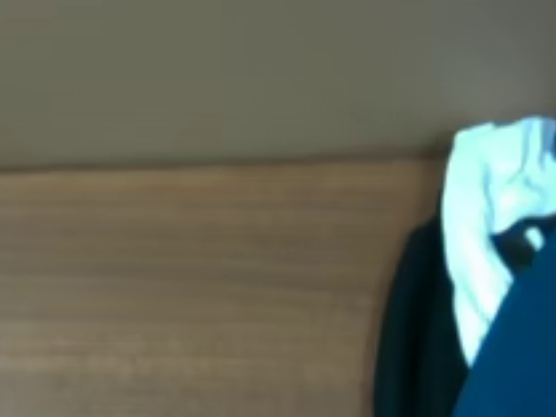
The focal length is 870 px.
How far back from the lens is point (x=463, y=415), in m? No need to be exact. 0.54
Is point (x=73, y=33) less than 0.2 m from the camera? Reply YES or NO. NO
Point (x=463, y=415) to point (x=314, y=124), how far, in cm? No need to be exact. 23
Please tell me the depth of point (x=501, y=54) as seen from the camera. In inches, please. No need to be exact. 24
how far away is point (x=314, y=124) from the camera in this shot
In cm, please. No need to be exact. 66
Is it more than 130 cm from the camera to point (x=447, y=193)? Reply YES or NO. NO
